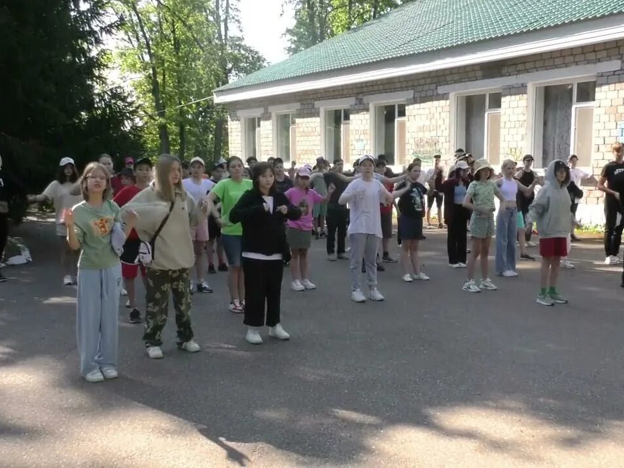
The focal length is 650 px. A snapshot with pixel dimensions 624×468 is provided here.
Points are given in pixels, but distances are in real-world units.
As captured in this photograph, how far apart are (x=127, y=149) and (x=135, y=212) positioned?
8626 millimetres

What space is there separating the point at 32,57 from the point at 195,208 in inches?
152

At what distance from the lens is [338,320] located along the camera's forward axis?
22.9ft

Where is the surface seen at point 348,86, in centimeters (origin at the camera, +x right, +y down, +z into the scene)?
(123, -504, 2201)

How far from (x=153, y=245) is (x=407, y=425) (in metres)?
2.64

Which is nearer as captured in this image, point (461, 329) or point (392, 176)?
point (461, 329)

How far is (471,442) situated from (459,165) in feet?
24.2

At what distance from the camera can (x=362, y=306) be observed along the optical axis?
764cm

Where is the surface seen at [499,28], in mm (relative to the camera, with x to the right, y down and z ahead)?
(4895, -5372, 16676)

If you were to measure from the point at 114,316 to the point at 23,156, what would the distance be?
1404mm

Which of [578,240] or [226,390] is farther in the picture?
[578,240]

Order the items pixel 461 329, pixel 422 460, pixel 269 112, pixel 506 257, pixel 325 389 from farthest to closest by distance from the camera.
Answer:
pixel 269 112 > pixel 506 257 > pixel 461 329 > pixel 325 389 > pixel 422 460

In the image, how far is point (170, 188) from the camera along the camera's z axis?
5498 mm

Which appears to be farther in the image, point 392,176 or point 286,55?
point 286,55

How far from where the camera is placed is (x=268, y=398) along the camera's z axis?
4.65 metres

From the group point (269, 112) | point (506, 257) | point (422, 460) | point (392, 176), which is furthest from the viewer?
point (269, 112)

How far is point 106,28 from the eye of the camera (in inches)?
538

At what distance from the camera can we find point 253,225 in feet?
19.4

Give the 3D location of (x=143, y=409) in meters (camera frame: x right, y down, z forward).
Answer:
(-1.15, 1.20, 4.51)

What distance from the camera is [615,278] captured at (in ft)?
29.4

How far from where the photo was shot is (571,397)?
4.51 metres

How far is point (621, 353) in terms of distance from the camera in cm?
547

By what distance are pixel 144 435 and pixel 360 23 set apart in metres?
36.4
